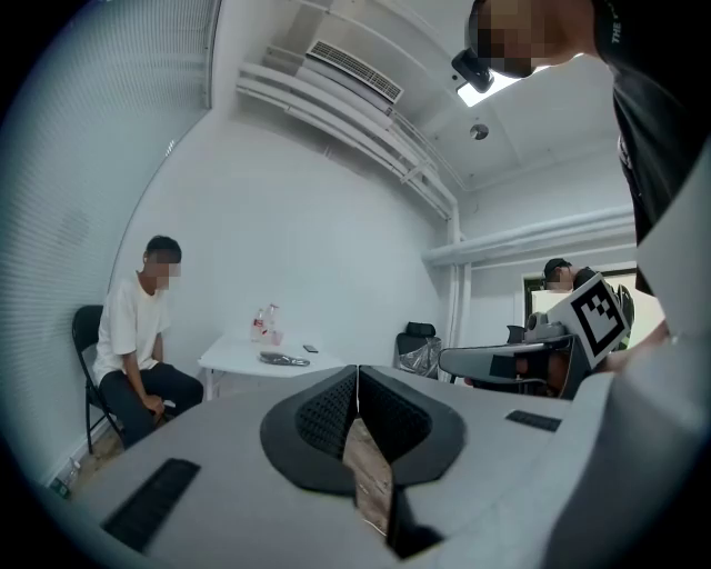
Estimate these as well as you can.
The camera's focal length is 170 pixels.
| lens-to-pixel column 467, row 180 distance | 2.10 m |
| distance camera to pixel column 500, row 242 | 1.39 m |
| larger camera distance pixel column 451, row 162 or the bag seen at column 286, row 359 | pixel column 451, row 162 |
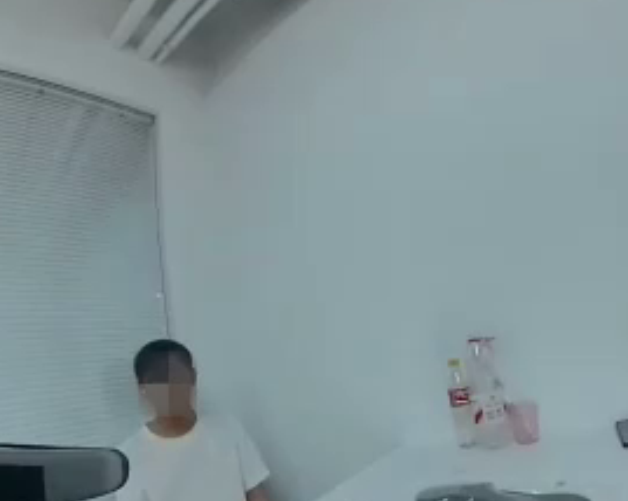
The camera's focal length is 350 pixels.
| lens-to-pixel column 256, row 422 distance | 1.34 m |
| distance camera to pixel column 284, row 158 | 1.43 m |
| larger camera distance pixel column 263, row 401 or pixel column 598, row 176 | pixel column 263, row 401 |
